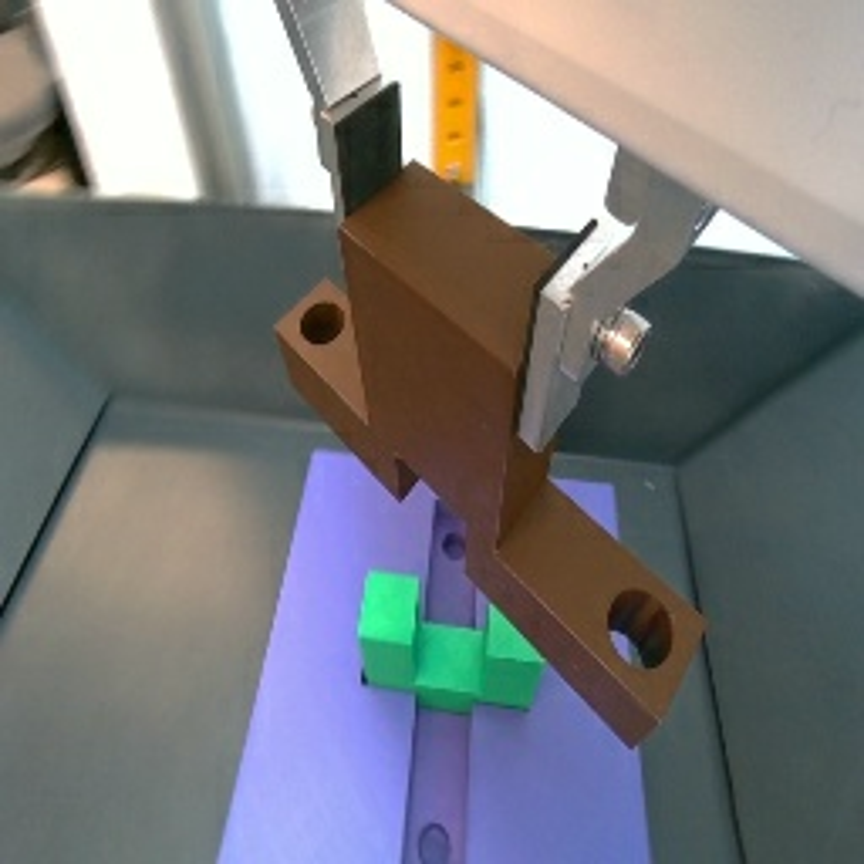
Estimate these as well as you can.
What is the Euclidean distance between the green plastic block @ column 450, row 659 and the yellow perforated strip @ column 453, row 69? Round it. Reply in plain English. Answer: The distance is about 31 cm.
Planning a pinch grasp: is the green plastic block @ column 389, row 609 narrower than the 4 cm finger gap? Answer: Yes.
